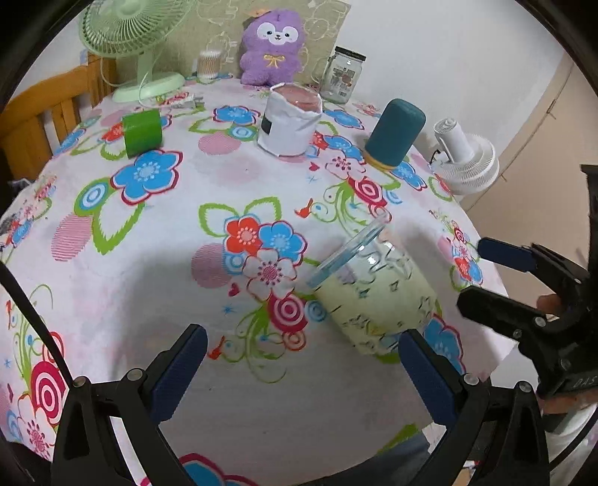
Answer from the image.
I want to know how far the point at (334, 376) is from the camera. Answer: From the lens, the point at (334, 376) is about 5.6 inches away.
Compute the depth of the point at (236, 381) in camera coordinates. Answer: The point at (236, 381) is at a depth of 4.9 inches.
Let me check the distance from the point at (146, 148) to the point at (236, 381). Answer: As the crow flies, the point at (146, 148) to the point at (236, 381) is 10.3 inches.
